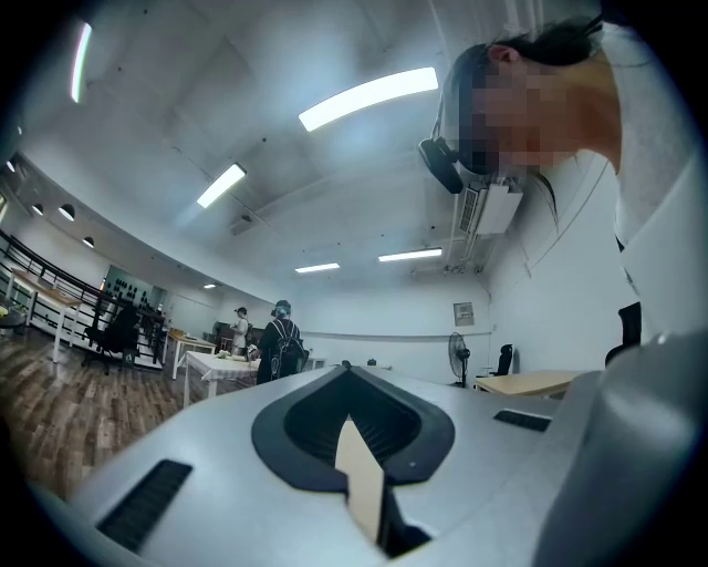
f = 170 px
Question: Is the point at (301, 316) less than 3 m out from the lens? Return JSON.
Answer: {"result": false}

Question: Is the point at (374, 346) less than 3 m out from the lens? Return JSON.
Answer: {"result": false}

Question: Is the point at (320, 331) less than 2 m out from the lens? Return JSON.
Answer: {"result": false}

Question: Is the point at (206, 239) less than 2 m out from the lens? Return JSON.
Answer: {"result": false}

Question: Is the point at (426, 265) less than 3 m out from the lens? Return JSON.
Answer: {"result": false}

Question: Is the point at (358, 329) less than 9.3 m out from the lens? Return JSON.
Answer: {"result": true}

